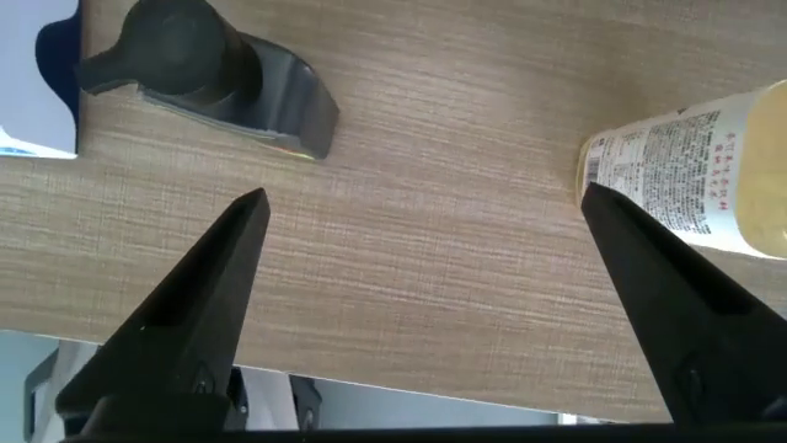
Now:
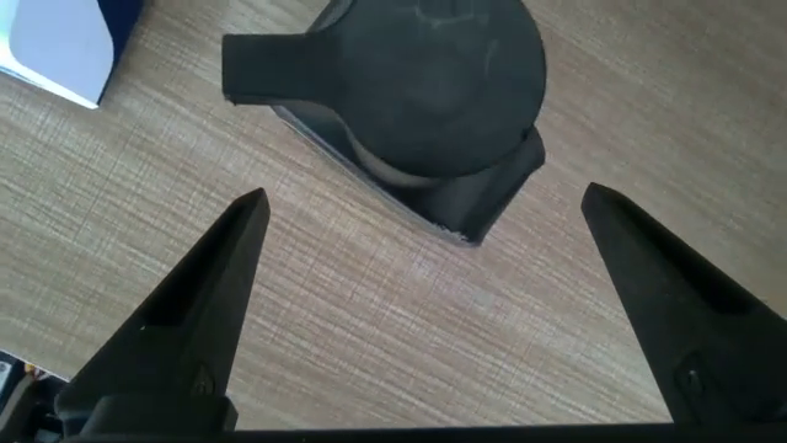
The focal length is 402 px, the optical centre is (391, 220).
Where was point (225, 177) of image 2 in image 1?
[179, 174]
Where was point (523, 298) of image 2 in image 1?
[422, 184]
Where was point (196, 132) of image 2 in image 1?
[148, 150]
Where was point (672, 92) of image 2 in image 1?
out of view
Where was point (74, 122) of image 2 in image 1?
[67, 173]
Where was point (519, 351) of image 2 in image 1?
[434, 224]
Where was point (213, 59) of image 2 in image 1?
[134, 95]
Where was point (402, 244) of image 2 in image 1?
[318, 176]
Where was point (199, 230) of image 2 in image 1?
[176, 217]
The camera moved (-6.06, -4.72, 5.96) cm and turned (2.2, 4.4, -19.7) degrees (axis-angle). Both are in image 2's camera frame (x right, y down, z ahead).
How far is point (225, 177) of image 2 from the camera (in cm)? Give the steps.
Match in image 1: (179, 174)
Lens distortion: small
Without the rotation = (179, 174) rotated by (-2.2, -4.4, 19.7) degrees = (167, 111)
Shift in y = 111 - 177 = -66 px
Pixels from centre = 111 - 220 = -109 px
Depth = (focal length * move down - pixels from centre * move ahead) / shift = (402 * (-4.72) - (-109) * 5.96) / (-66) = (-1897.44 - (-649.64)) / (-66) = -1247.8 / (-66) = 18.9 cm
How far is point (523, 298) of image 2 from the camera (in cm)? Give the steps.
Match in image 1: (422, 184)
Lens distortion: small
Without the rotation = (422, 184) rotated by (-2.2, -4.4, 19.7) degrees = (399, 207)
Shift in x = 399 - 523 = -124 px
Pixels from centre = 399 - 391 = 8 px
Depth = (focal length * move right - pixels from centre * move ahead) / shift = (402 * (-6.06) - 8 * 5.96) / (-124) = (-2436.12 - 47.68) / (-124) = -2483.8 / (-124) = 20.0 cm
